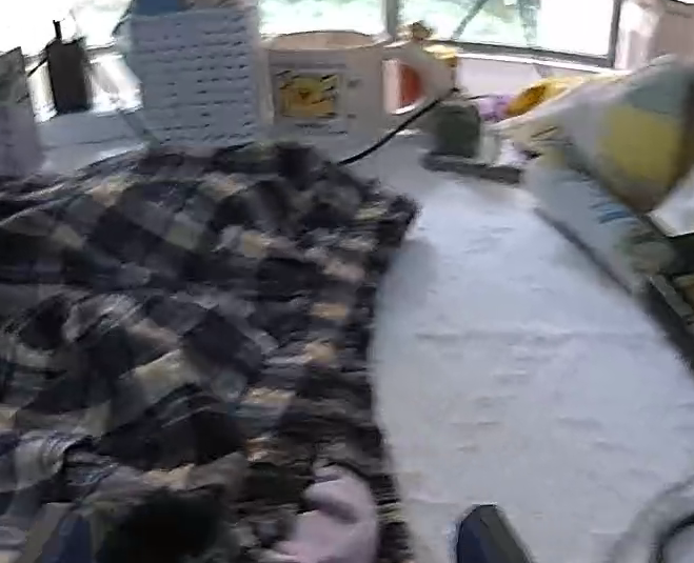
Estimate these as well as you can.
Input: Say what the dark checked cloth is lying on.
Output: A white surface.
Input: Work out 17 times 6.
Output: 17 times 6 is 102.
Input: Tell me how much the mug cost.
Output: I can't tell the mug's price from the photo.
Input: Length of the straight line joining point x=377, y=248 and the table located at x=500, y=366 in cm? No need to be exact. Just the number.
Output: 9
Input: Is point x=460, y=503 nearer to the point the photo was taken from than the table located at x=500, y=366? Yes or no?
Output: yes
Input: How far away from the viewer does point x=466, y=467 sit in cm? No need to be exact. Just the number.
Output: 22
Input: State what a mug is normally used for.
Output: A mug is normally used for drinking hot drinks such as coffee or tea.
